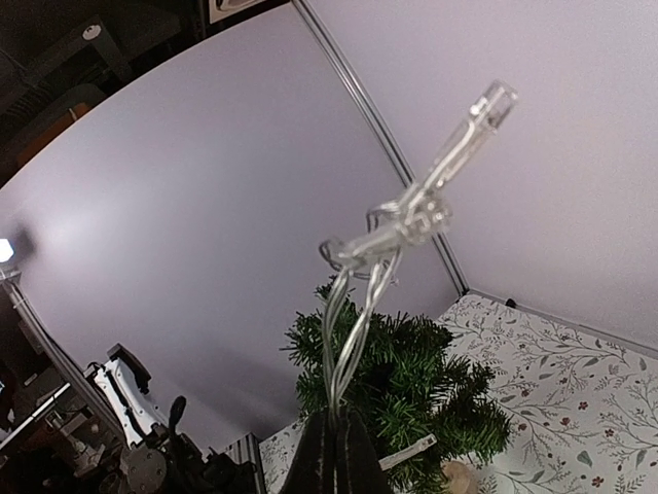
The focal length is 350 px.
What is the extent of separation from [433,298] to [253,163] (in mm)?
616

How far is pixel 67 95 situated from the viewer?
2.077 meters

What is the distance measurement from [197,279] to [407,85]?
2.106ft

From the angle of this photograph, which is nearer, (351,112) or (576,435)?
(576,435)

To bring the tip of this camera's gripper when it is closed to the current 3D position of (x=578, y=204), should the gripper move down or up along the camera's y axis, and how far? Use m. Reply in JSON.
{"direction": "up", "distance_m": 0.116}

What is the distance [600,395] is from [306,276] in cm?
68.9

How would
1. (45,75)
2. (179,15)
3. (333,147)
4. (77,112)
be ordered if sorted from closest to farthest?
(333,147) → (45,75) → (77,112) → (179,15)

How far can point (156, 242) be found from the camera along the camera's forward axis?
0.753 meters

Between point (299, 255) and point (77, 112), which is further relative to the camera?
point (77, 112)

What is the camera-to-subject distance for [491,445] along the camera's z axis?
288 millimetres

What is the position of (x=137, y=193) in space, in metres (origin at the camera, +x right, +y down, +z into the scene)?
(-0.451, -0.118, 0.729)

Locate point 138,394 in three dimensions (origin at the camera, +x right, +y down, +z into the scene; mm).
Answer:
(-296, 231, 451)

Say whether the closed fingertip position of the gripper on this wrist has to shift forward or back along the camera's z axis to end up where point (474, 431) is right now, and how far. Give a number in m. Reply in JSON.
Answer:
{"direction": "forward", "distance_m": 0.212}

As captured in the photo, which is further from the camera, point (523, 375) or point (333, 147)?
point (333, 147)

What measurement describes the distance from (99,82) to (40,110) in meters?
0.684

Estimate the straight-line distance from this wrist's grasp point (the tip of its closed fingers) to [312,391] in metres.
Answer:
0.253

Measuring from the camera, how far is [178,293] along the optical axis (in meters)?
0.778

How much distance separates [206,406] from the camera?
81.9cm

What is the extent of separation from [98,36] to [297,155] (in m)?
2.403

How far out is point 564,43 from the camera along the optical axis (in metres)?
0.322

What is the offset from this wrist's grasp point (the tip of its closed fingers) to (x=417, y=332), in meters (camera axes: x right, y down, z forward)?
(0.092, 0.042, 0.267)

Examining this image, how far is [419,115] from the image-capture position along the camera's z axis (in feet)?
2.311

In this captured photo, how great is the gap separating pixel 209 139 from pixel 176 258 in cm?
29.0

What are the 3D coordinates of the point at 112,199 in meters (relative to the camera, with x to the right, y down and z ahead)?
(-0.513, -0.107, 0.712)

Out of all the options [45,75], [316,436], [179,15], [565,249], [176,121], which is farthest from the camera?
[179,15]

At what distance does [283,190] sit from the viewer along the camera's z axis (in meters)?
0.825

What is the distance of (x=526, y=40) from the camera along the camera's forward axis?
0.371m
